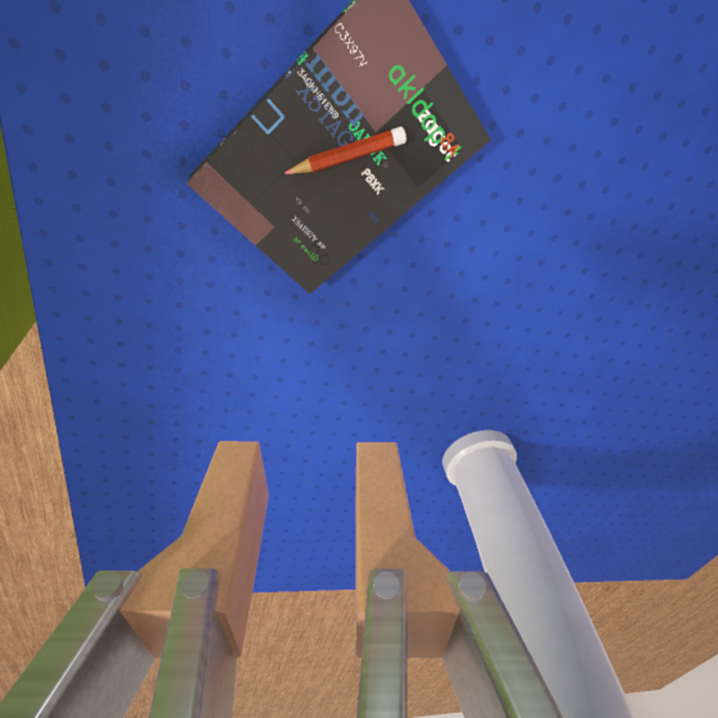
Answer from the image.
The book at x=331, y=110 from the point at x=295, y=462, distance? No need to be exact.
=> Roughly 38cm.
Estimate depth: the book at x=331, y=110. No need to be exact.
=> Roughly 30cm.
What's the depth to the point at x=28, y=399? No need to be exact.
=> Roughly 137cm.
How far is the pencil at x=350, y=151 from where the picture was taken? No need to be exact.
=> Roughly 31cm.
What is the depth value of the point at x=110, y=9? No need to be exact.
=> Roughly 27cm.
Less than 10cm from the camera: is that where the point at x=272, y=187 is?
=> No.
